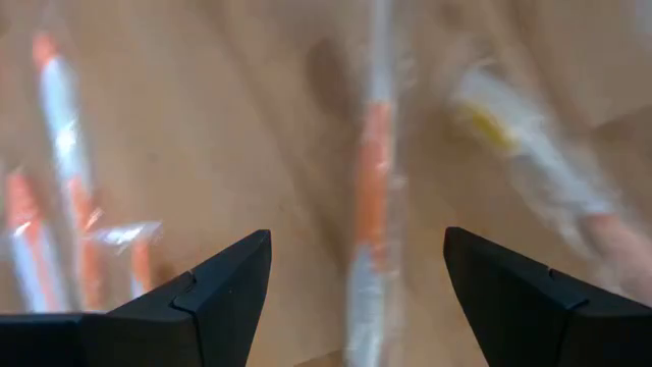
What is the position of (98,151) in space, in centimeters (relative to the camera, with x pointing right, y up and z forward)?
(-10.4, 1.4, 14.4)

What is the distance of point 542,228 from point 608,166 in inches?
1.19

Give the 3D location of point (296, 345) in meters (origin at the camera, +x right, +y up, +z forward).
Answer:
(-0.015, -0.068, 0.138)

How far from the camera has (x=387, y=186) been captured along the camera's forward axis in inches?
4.94

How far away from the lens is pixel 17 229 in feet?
0.492

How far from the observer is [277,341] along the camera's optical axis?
0.139 meters

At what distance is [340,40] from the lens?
12.3 cm

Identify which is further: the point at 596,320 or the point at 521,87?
the point at 521,87

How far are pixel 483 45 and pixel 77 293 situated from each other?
0.200 m

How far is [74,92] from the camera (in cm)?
14.3

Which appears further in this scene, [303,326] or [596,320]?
[303,326]

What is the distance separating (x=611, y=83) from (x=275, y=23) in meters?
0.121

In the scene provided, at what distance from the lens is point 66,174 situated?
147mm

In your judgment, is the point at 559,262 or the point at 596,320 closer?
the point at 596,320

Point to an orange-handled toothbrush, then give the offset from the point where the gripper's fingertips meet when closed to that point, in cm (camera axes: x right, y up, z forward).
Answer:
[372, 194], offset (0.5, 1.4, 1.7)

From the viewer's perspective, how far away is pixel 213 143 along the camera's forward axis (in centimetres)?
13.5

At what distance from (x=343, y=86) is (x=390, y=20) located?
0.029 m

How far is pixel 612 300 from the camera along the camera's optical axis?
2.40 inches
